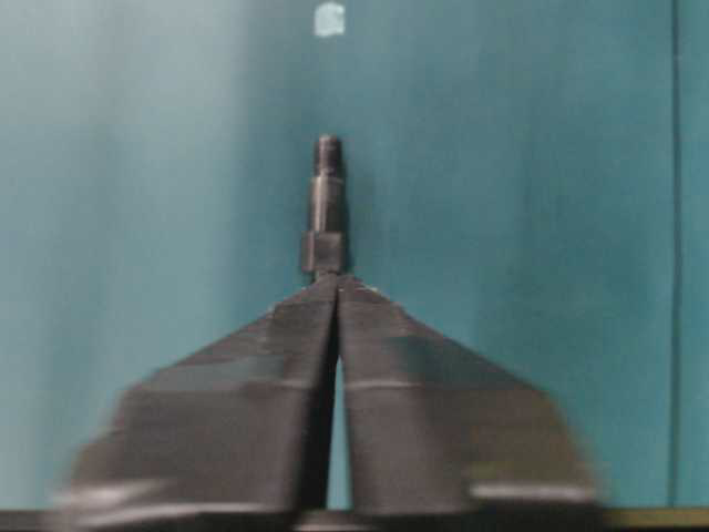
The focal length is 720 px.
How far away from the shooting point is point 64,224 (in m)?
0.279

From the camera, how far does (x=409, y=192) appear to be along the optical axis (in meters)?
0.303

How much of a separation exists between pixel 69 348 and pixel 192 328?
0.047 m

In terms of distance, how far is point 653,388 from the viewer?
1.033 feet

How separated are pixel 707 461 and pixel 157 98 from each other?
28.1 cm

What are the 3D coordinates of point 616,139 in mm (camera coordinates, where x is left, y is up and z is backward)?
(-119, 62, -322)

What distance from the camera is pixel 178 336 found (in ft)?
0.930

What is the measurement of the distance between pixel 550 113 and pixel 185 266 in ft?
0.561

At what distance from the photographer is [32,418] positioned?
272mm

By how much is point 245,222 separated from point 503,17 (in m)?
0.146

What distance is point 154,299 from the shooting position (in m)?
0.283

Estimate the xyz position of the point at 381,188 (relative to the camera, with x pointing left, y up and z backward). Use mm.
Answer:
(-13, 36, -300)

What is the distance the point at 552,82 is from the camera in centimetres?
31.9

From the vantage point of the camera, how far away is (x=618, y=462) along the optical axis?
0.309m

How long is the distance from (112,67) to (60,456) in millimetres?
153

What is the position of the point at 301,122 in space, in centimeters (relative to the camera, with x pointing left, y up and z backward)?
(2.0, 6.3, -29.7)

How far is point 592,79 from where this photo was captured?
1.061ft

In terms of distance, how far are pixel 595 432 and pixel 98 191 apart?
229 millimetres
